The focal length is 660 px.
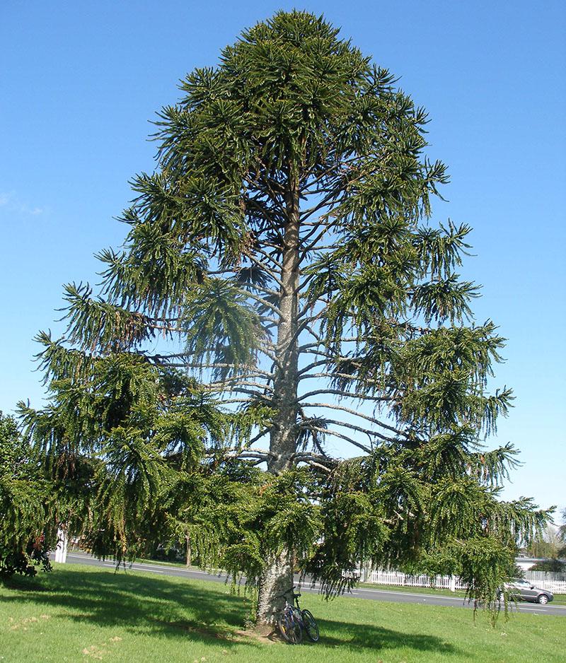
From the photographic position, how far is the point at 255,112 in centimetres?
1510

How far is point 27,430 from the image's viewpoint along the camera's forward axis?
1250 centimetres

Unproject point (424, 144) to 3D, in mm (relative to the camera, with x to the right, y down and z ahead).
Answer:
(3164, -4195, 14695)

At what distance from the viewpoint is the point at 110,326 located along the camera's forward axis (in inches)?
529

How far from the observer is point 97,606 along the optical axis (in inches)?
573

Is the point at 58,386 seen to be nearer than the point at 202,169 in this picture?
Yes

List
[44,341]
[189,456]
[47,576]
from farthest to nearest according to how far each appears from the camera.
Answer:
[47,576]
[44,341]
[189,456]

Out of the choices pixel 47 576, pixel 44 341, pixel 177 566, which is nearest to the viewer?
pixel 44 341

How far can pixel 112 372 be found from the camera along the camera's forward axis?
12047 millimetres

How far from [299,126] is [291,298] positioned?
3.92 m

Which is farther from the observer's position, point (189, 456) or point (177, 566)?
point (177, 566)

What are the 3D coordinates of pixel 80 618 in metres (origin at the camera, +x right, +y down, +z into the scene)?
(-3.88, 5.51, 12.55)

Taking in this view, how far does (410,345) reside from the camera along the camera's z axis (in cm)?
1298

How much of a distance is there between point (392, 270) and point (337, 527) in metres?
5.03

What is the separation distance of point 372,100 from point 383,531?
9356 millimetres

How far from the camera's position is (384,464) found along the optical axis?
12422 mm

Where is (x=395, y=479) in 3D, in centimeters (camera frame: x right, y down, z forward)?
(193, 253, 1119)

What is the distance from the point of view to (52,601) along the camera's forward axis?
567 inches

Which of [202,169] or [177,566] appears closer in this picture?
[202,169]

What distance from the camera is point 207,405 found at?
11.8 metres

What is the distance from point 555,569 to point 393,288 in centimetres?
4888

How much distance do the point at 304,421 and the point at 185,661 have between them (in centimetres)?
593

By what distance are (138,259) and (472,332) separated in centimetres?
700
